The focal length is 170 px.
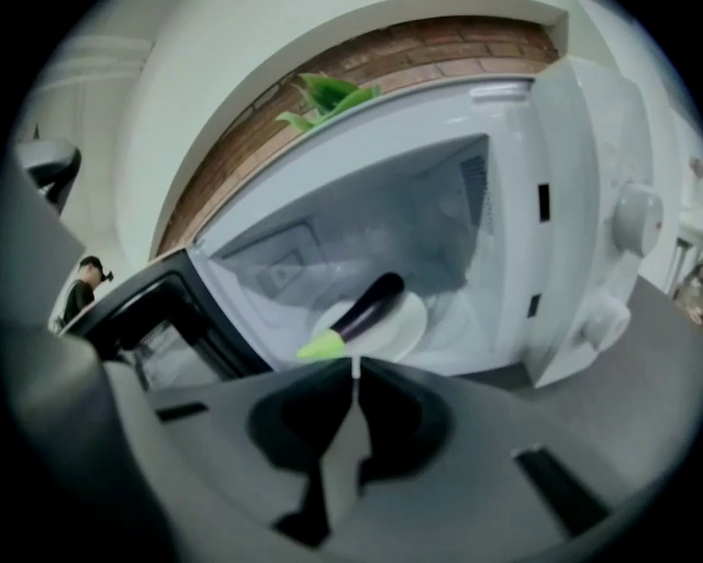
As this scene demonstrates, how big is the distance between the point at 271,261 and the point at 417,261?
0.944 ft

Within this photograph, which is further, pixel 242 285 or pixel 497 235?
pixel 242 285

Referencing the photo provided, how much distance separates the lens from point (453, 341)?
15.0 centimetres

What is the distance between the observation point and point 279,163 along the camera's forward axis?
88 millimetres

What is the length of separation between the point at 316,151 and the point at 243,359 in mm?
258

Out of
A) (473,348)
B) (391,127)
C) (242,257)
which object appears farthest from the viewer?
(242,257)

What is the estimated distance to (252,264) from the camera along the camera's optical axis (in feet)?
0.761

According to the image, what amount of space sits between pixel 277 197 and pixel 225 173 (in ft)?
2.322

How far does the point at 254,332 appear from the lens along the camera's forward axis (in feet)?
0.674

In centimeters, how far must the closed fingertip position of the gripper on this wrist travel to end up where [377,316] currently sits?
9.2

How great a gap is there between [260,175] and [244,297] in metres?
0.169

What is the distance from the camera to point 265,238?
252 mm

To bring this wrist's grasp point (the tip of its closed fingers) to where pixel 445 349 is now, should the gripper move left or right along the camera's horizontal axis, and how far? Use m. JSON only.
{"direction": "right", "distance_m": 0.099}

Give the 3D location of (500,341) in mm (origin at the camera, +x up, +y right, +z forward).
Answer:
(-56, 127, 111)

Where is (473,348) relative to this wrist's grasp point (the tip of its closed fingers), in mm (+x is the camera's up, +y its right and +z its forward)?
(-16, 123, 26)

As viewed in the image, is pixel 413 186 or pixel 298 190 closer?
pixel 298 190

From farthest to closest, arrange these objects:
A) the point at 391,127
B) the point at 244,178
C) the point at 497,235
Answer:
the point at 244,178, the point at 497,235, the point at 391,127

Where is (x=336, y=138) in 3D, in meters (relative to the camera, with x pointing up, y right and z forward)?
(0.076, -0.009, 0.074)

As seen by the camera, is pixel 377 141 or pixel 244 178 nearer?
pixel 377 141

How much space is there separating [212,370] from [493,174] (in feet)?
1.089

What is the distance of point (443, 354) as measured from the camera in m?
0.143

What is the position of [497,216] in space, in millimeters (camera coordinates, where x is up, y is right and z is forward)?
(38, 88, 79)

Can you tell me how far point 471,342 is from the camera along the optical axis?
5.45 inches

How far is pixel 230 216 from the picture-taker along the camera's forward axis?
118 mm

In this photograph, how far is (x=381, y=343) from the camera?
17.7 centimetres

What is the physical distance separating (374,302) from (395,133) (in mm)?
162

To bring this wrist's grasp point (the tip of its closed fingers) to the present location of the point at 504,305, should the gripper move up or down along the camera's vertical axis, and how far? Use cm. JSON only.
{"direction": "up", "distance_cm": 3.3}
